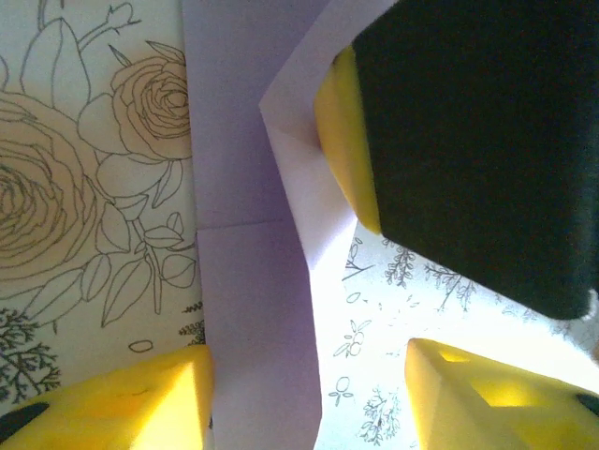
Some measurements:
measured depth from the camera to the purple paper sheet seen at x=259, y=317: 110 mm.
